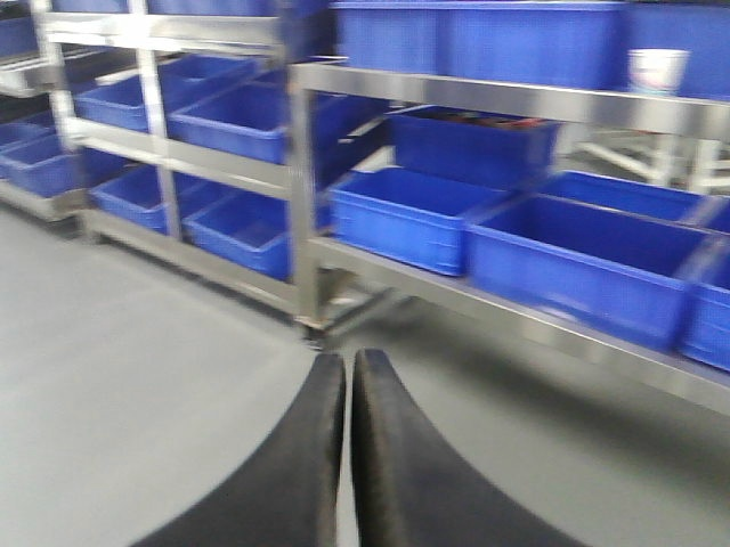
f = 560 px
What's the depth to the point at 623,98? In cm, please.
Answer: Its depth is about 97.0cm.
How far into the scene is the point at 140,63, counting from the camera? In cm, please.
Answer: Looks like 185.6cm.
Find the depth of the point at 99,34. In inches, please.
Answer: It's about 76.3in away.
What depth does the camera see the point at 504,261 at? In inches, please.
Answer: I'd estimate 51.4in.
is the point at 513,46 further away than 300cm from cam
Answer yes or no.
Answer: no
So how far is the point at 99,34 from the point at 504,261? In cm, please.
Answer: My estimate is 156.6cm.
